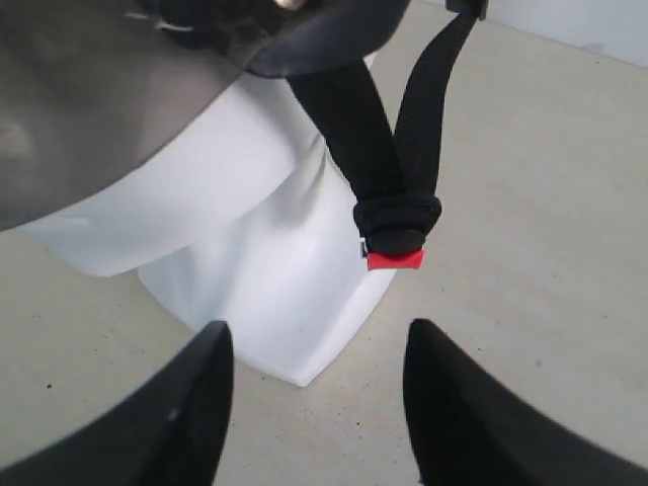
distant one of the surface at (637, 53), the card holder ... not in frame
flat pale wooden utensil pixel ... no flat pale wooden utensil in view
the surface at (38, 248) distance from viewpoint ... 43.4 cm
